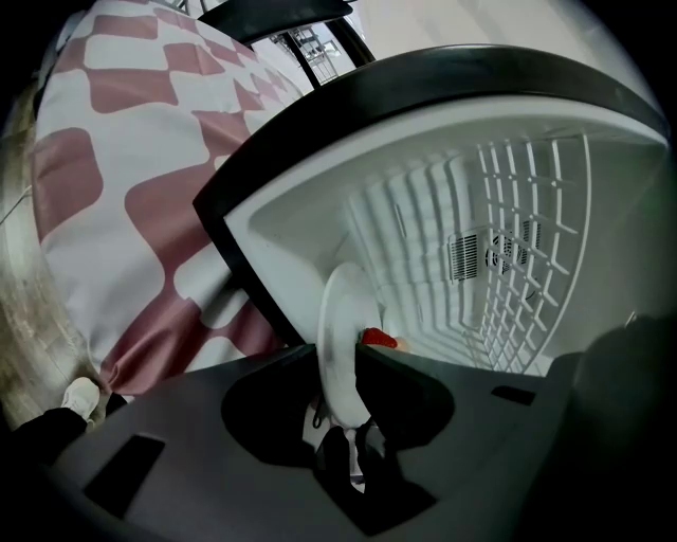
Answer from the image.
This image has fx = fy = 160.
Question: What's the depth to the spot at [419, 200]?
Answer: About 21.1 centimetres

Question: Given the spot at [404, 301] and the spot at [462, 211], return the one farther from the camera.
Answer: The spot at [404, 301]

Question: the spot at [437, 252] or the spot at [436, 180] nearer to camera
Answer: The spot at [436, 180]

Question: Camera distance of the spot at [414, 196]?
Answer: About 21.0 centimetres

Question: the spot at [245, 206] further than 10 centimetres from cam
Write 1 for yes and 0 for no.
Answer: 0

Question: how far apart the spot at [436, 180] and the spot at [462, 211]
Answer: About 6.4 centimetres

